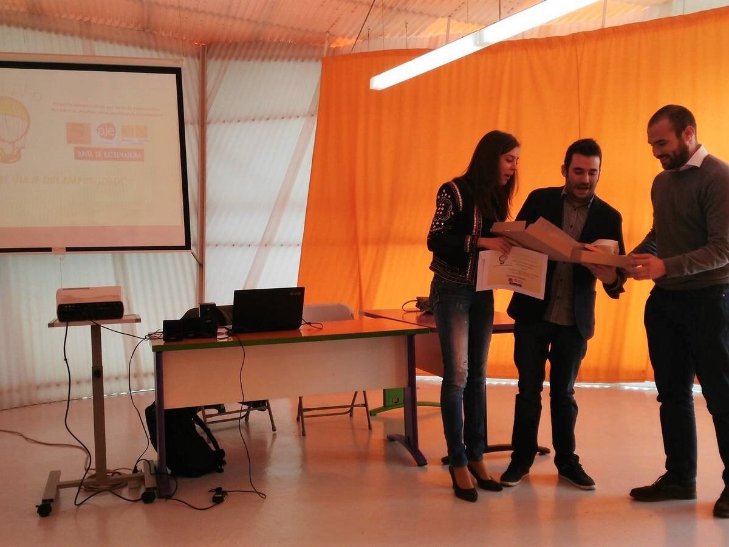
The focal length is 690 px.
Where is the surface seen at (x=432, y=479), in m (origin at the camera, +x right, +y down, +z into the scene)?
(0.35, 1.05, 3.50)

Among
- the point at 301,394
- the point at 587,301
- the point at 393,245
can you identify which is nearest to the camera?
the point at 587,301

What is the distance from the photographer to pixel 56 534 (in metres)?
2.94

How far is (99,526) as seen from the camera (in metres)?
3.02

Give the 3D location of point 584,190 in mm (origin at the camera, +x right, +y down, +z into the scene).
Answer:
(1003, -378, 3114)

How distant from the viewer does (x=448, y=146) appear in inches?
243

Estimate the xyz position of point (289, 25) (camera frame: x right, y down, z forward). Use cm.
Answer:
(-68, -225, 625)

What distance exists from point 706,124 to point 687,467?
3255mm

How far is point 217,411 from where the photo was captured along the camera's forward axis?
507cm

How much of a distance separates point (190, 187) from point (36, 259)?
153 cm

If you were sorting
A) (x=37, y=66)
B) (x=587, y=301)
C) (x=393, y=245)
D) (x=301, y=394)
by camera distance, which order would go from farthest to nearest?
(x=393, y=245) > (x=37, y=66) > (x=301, y=394) > (x=587, y=301)

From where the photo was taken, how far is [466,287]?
3135 mm

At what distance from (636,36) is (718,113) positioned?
911 millimetres

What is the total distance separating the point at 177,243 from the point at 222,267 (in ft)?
3.30

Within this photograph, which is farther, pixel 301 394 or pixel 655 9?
pixel 655 9

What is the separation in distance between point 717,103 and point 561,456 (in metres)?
3.40

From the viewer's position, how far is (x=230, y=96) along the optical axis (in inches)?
262

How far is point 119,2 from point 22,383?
320 cm

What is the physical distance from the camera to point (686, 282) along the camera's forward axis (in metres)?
2.84

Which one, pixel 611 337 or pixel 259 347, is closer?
pixel 259 347

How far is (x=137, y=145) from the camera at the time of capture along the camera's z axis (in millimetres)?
5651

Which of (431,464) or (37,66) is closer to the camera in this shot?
(431,464)

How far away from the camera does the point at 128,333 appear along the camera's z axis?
601 cm
